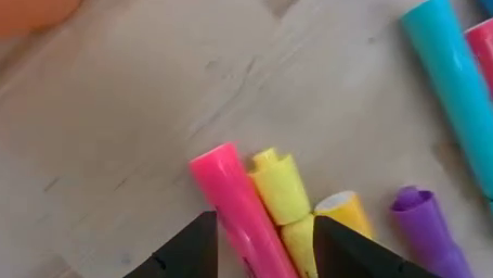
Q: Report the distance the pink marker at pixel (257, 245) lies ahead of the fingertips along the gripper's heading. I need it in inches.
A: 0.6in.
